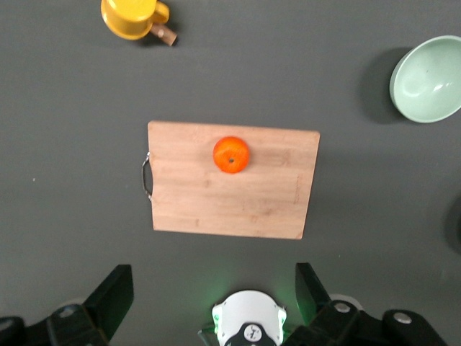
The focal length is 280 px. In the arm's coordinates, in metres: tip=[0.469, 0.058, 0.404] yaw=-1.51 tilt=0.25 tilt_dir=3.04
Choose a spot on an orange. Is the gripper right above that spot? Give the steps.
Orange: at (231, 151)
Spot straight below the gripper: (234, 146)
Offset right in the picture ≈ -0.006 m
Offset up in the picture ≈ -0.009 m
Picture right, in the arm's axes = (cos(yaw), sin(yaw)) = (cos(-1.51), sin(-1.51)) = (0.061, -0.998)
Picture up, in the arm's axes = (-sin(yaw), cos(yaw)) = (0.998, 0.061)
Move = offset right × picture right + offset up × picture up = -0.006 × (0.061, -0.998) + (-0.009) × (0.998, 0.061) = (-0.009, 0.005) m
Goal = tip + move = (0.469, 0.058) + (-0.009, 0.005) = (0.460, 0.063) m
Length of the move = √((-0.009)² + 0.005²) = 0.010 m
Lined up (within 0.02 m)? 0.010 < 0.02, so yes
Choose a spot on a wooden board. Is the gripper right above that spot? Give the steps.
Wooden board: at (261, 201)
Spot straight below the gripper: (234, 146)
Offset right in the picture ≈ 0.052 m
Offset up in the picture ≈ -0.130 m
Picture right, in the arm's axes = (cos(yaw), sin(yaw)) = (cos(-1.51), sin(-1.51)) = (0.061, -0.998)
Picture up, in the arm's axes = (-sin(yaw), cos(yaw)) = (0.998, 0.061)
Move = offset right × picture right + offset up × picture up = 0.052 × (0.061, -0.998) + (-0.130) × (0.998, 0.061) = (-0.127, -0.060) m
Goal = tip + move = (0.469, 0.058) + (-0.127, -0.060) = (0.342, -0.002) m
Length of the move = √((-0.127)² + (-0.060)²) = 0.140 m
Lined up (within 0.02 m)? 0.140 ≥ 0.02, so no
